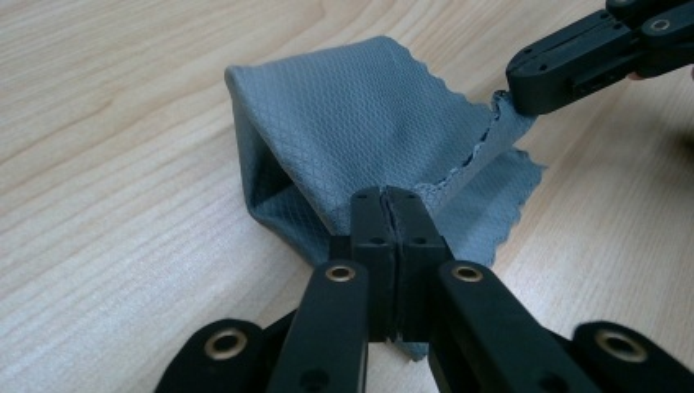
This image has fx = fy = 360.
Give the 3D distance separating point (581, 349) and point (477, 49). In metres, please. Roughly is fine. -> Approximately 0.21 meters
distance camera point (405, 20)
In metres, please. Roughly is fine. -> Approximately 0.22 meters
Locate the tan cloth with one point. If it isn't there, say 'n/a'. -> n/a
